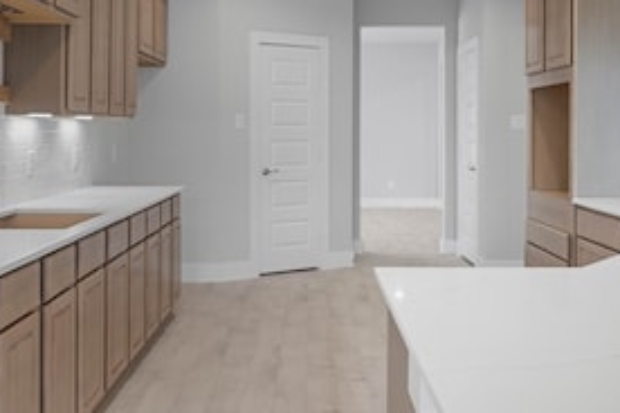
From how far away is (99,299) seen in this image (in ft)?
10.5

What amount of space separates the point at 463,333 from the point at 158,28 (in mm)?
4869

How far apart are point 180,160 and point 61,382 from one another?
3.53 meters

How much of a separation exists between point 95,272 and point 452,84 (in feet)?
17.4

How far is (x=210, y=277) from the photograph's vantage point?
6146mm

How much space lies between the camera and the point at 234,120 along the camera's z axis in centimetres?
612

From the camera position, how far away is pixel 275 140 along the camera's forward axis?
6357mm

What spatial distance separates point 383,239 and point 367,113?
378 cm

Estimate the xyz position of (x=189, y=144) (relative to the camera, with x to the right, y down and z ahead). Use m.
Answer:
(-1.02, -0.54, 6.09)

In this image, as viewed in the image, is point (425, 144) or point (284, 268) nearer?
point (284, 268)

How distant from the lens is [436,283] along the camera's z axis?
1.67 m

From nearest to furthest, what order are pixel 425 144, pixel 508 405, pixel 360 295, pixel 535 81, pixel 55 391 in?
pixel 508 405 → pixel 55 391 → pixel 535 81 → pixel 360 295 → pixel 425 144

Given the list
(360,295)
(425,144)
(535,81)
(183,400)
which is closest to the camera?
(183,400)

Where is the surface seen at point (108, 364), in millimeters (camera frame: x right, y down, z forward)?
(-920, 718, 3358)

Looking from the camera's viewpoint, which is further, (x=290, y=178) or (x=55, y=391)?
(x=290, y=178)

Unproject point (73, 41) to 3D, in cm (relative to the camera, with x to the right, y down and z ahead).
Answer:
(-121, -85, 362)

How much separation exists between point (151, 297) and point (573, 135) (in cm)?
259

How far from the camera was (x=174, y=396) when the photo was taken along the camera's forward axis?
3570 millimetres

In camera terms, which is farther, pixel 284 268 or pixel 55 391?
pixel 284 268

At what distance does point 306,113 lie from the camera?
649 centimetres

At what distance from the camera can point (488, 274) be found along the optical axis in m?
1.76

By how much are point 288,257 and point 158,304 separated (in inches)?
87.4

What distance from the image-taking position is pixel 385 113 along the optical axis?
38.5 feet
